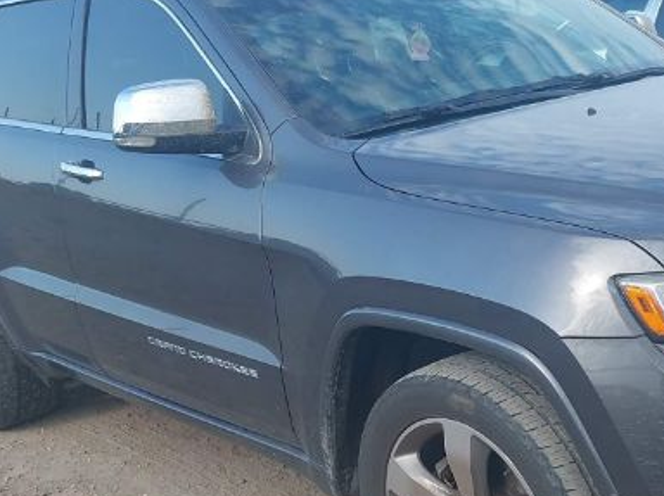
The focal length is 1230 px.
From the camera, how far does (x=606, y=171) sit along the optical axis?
112 inches

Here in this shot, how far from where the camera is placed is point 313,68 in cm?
359

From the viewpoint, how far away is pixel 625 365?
2508 mm

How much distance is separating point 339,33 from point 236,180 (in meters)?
0.59

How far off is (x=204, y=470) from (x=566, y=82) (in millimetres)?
2019

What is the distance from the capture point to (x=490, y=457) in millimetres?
2878

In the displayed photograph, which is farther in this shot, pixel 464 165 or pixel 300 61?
pixel 300 61

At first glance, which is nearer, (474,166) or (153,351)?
(474,166)

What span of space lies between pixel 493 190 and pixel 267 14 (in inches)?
47.5

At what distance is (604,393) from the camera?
253 cm

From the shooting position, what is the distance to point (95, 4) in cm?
428

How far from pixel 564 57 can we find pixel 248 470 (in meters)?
1.92

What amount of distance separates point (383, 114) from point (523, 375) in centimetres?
104

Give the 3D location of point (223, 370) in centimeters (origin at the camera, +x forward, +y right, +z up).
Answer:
(366, -31, -36)

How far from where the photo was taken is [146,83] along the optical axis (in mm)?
3729

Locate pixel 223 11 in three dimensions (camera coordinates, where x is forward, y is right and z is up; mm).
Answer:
(3736, -315, 702)

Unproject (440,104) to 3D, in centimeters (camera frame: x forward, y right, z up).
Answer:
(354, 31, 41)

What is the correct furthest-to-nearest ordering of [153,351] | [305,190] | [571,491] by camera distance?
[153,351]
[305,190]
[571,491]

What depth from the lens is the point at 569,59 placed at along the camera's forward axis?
3.97 metres

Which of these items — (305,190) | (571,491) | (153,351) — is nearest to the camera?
(571,491)

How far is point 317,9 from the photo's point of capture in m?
3.81

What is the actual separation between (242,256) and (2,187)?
1.56m

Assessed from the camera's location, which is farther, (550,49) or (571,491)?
(550,49)
